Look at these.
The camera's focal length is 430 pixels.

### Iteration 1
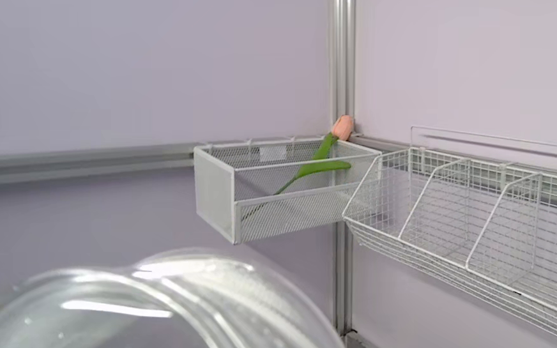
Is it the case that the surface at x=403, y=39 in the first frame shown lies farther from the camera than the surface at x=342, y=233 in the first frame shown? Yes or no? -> no

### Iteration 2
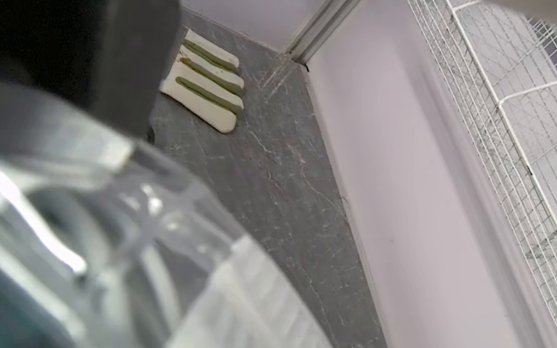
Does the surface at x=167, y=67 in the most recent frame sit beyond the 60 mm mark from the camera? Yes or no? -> yes

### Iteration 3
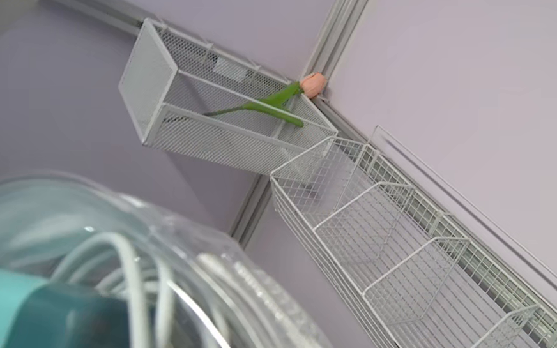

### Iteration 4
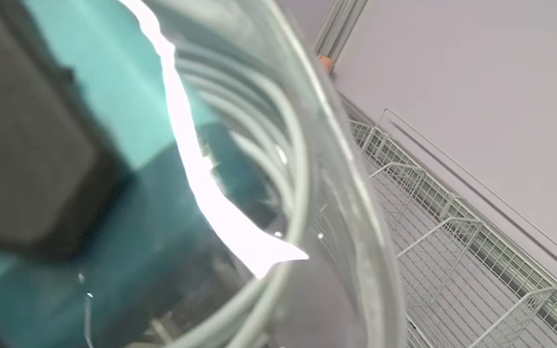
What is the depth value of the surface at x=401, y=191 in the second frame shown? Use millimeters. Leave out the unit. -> 619
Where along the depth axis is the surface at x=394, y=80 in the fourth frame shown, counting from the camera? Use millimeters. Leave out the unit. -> 663

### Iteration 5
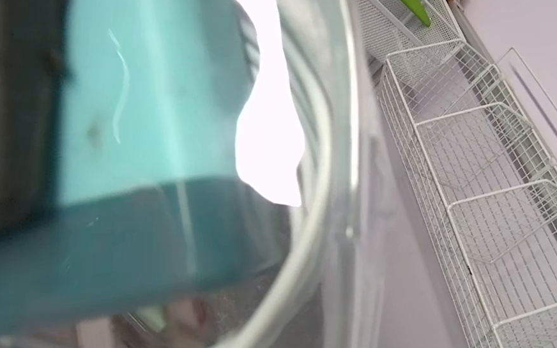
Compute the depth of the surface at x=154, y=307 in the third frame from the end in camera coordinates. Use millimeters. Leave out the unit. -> 92
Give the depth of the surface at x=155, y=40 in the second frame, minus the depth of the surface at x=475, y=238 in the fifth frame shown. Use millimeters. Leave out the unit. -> -443
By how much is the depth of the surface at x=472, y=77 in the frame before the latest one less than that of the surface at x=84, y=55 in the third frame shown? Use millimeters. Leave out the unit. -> 106
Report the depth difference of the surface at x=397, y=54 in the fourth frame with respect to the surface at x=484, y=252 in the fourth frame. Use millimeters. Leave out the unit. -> 179
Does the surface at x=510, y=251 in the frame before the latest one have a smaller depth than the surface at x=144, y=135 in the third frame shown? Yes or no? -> yes
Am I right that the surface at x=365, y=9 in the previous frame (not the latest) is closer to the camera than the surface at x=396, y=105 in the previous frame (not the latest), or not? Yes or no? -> no
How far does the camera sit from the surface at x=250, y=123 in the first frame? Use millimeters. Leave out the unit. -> 774
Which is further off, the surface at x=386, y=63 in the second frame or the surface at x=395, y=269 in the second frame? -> surface at x=386, y=63 in the second frame
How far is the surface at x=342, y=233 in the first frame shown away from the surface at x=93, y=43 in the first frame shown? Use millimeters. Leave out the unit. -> 513
